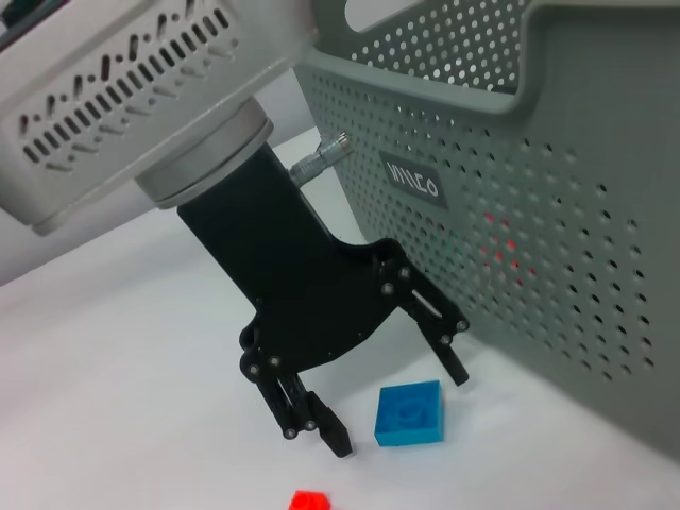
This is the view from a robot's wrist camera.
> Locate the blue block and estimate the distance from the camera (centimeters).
x=410, y=412, 31.7 cm
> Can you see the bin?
Yes.
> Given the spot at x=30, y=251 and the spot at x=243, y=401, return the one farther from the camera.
The spot at x=30, y=251.
